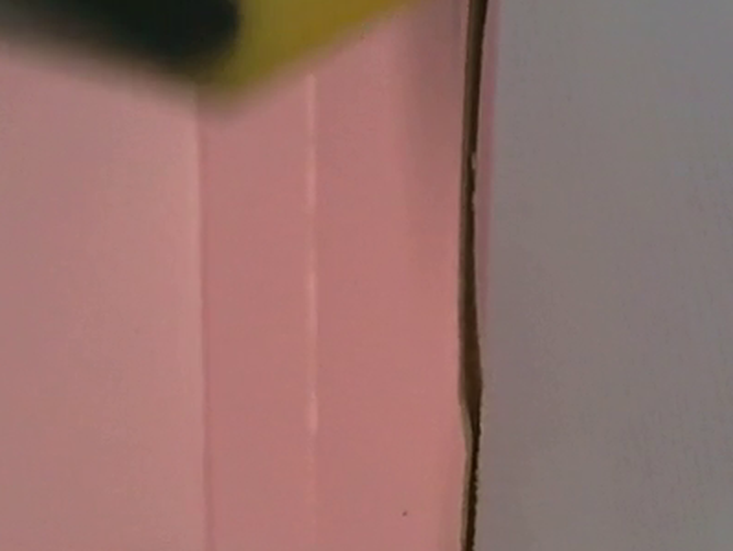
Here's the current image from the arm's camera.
- Please tell me the depth of the spot at <188, 509> as seen from the camera.
(A) 0.161 m (B) 0.240 m
- (B)
- Where along the depth axis is the spot at <373, 234>, counting from the camera?
(A) 0.235 m (B) 0.164 m (C) 0.081 m (D) 0.115 m
- (A)
- What is the depth value of the spot at <495, 346>?
(A) 0.237 m (B) 0.168 m
- (A)
